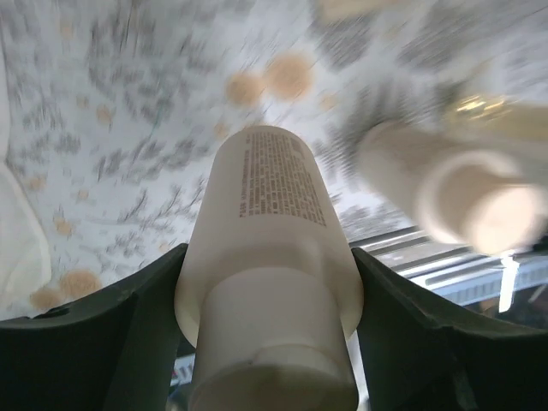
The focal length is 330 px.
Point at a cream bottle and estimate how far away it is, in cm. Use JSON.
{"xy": [269, 293], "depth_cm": 9.5}
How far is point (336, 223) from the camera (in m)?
0.142
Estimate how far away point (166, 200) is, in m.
0.318
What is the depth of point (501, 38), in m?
0.302
